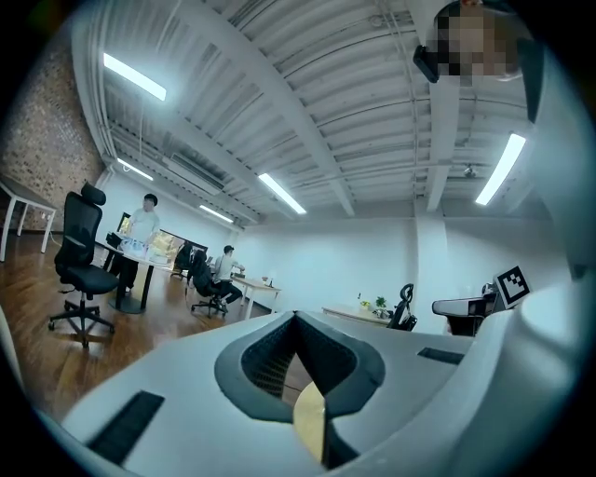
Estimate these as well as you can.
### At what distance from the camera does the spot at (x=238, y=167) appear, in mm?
2522 mm

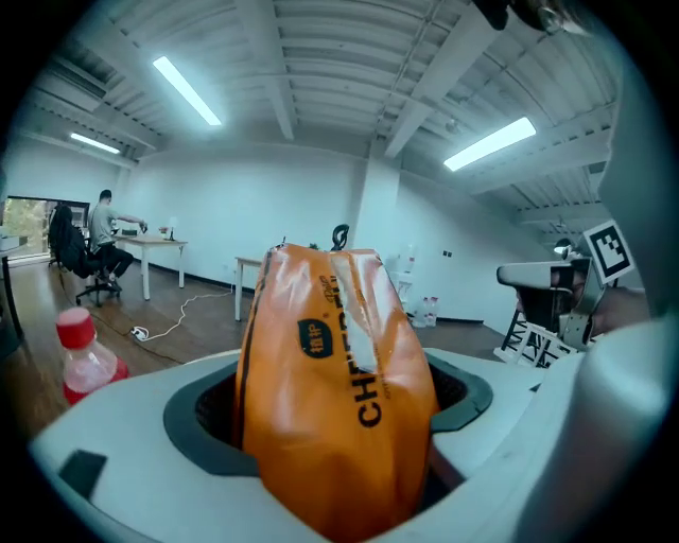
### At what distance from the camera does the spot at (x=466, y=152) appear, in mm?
1203 mm

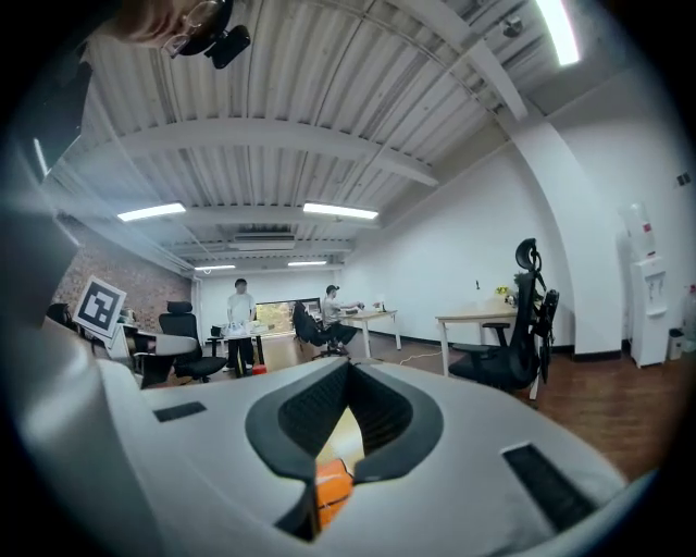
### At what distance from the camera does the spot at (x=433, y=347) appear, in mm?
2610 mm

